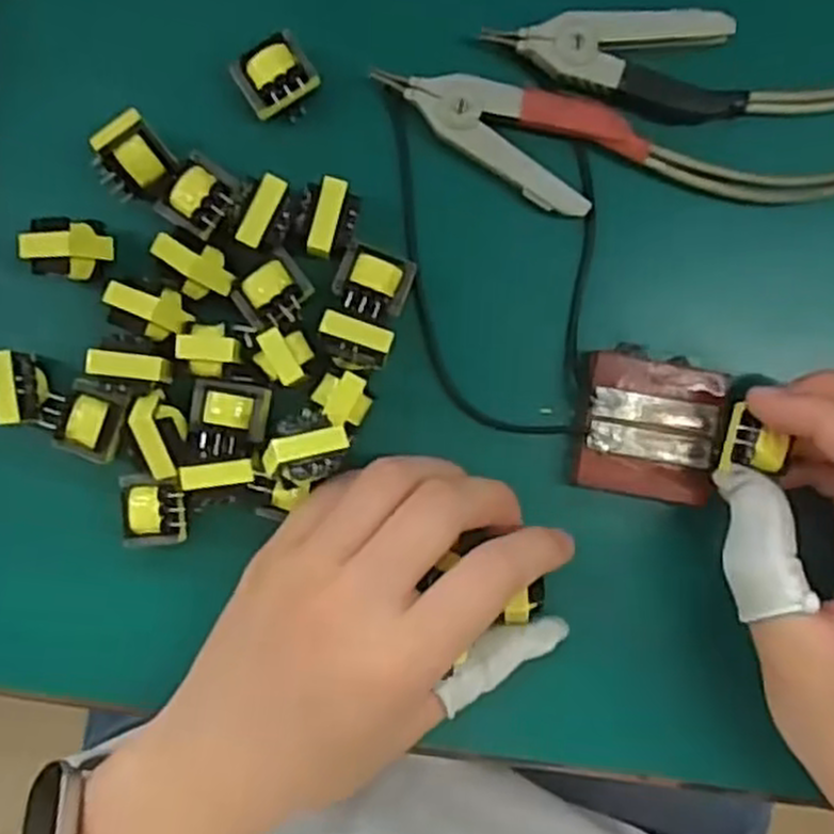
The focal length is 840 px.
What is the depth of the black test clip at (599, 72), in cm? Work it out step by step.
Endpoints: (480, 35), (735, 32)
Physical size ≈ 9.0 cm
Apparent size = √((735 − 480)² + (35 − 32)²) = 255 px
Depth = focal length × physical size / apparent size = 840 × 9.0 / 255 = 29.6 cm
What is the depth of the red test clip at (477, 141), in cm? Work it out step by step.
Endpoints: (373, 70), (585, 217)
Physical size ≈ 9.0 cm
Apparent size = √((585 − 373)² + (217 − 70)²) = 258 px
Depth = focal length × physical size / apparent size = 840 × 9.0 / 258 = 29.3 cm
